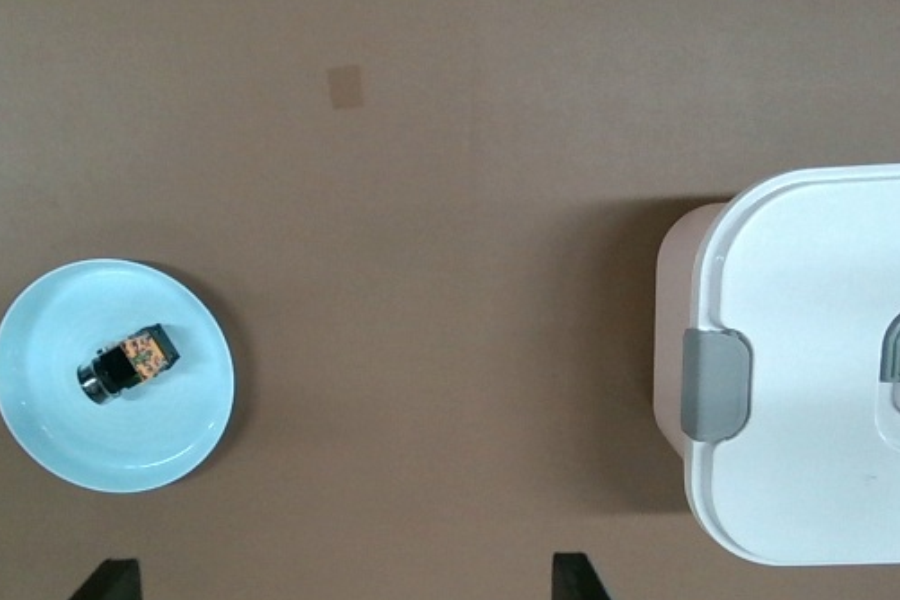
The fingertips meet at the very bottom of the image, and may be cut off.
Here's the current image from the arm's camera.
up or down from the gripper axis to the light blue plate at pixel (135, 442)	down
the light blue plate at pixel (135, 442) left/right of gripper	left
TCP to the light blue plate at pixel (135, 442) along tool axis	0.39m
